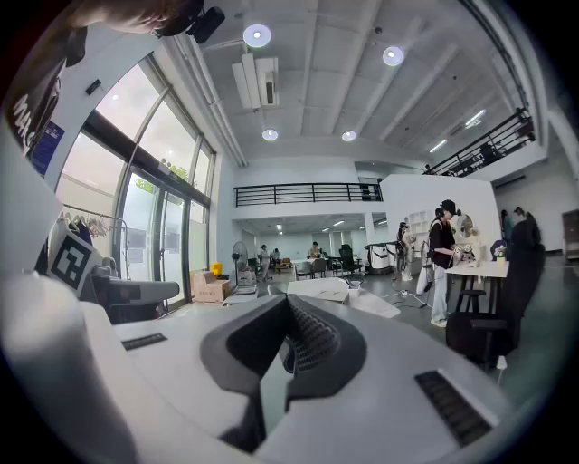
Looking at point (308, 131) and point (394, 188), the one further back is point (308, 131).
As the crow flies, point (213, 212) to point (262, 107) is 13 ft.
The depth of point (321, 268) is 13 ft.
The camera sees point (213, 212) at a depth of 12 ft.
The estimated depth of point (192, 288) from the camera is 8 ft.
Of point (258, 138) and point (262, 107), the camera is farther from point (258, 138).
